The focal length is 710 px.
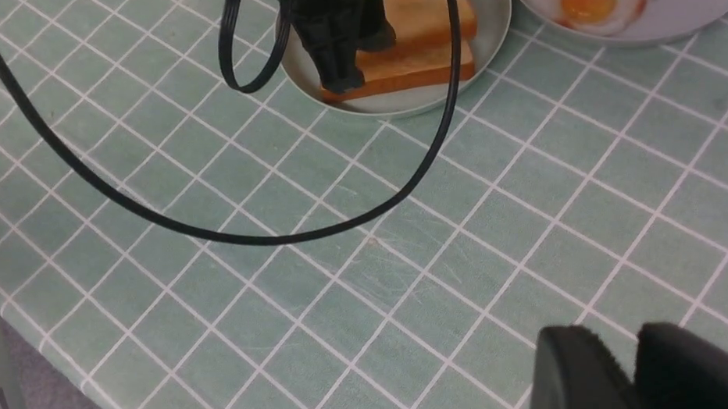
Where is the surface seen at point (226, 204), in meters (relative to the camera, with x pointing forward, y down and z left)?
(0.537, 0.000, 0.105)

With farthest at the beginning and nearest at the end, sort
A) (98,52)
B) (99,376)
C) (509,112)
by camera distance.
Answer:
1. (98,52)
2. (509,112)
3. (99,376)

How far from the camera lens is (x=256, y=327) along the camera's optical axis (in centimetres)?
48.7

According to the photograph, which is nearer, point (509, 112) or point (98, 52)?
point (509, 112)

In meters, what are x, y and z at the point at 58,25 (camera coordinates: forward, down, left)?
(0.664, -0.171, 0.290)

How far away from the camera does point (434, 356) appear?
0.46 m

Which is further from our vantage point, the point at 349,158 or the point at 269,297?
the point at 349,158

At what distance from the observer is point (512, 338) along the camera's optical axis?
0.45m

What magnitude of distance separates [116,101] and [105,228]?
0.12 m

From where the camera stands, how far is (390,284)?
483 millimetres

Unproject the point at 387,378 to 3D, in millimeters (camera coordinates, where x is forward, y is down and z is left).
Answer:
(454, 112, -15)

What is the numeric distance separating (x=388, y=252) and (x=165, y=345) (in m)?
0.17

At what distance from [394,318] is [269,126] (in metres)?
0.19

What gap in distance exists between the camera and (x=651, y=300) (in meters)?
0.45

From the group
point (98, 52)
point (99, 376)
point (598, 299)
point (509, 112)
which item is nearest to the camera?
point (598, 299)

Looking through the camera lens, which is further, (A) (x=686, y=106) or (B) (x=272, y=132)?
(B) (x=272, y=132)

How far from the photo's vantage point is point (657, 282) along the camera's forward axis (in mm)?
453

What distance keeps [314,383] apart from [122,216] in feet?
0.69

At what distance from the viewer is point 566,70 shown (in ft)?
1.76

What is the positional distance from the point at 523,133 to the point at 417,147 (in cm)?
7.6

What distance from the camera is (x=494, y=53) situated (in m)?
0.53

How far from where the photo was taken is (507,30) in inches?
21.29

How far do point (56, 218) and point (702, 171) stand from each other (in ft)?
1.57
